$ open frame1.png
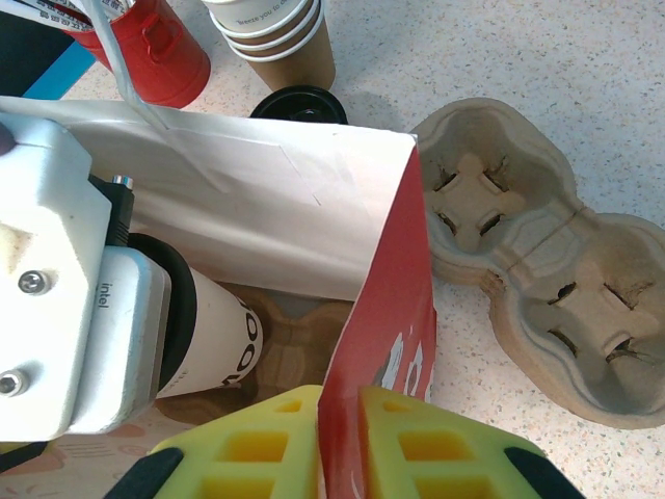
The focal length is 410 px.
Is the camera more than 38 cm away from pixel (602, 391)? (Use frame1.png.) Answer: No.
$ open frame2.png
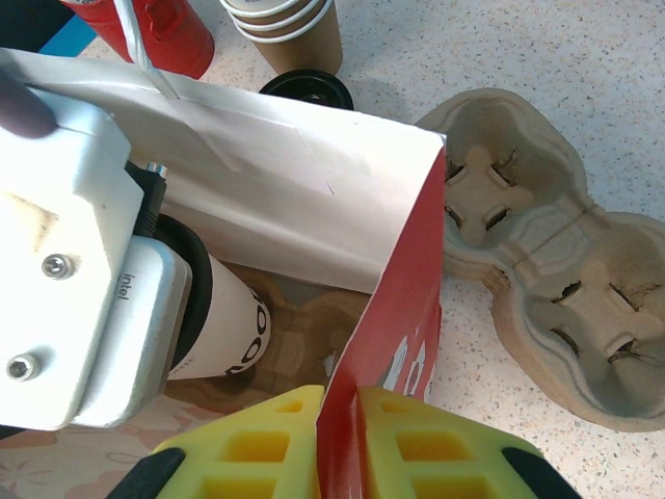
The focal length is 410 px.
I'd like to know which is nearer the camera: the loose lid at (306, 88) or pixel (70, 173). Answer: Pixel (70, 173).
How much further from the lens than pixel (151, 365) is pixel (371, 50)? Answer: 31 cm.
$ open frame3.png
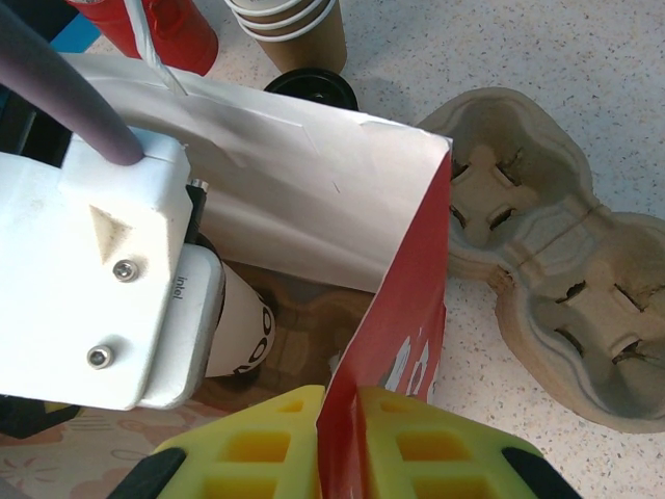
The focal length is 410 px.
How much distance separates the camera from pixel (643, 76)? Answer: 33 cm.
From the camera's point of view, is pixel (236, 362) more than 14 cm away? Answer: Yes.
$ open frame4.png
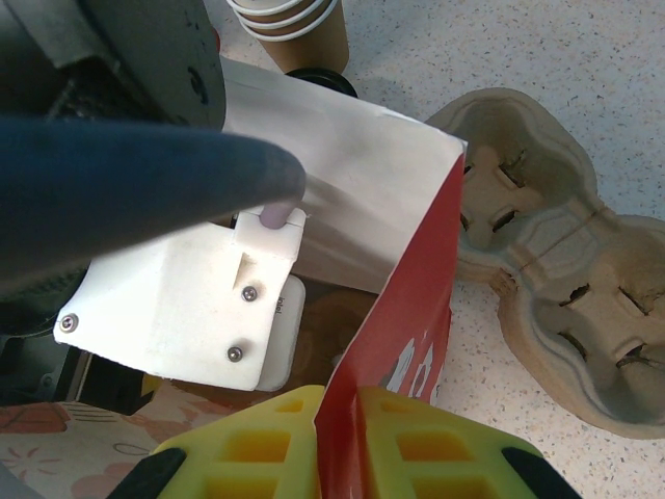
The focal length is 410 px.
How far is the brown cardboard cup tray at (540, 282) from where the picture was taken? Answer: 23 cm.
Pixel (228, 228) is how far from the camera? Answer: 14 cm.
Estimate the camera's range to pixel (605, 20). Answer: 35 cm.
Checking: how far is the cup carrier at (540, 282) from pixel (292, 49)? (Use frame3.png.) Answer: 26 cm.
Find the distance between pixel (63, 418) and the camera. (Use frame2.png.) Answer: 8 cm.
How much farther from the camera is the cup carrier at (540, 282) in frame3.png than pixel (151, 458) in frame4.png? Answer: 17 cm.
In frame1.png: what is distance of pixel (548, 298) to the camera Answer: 26 cm.
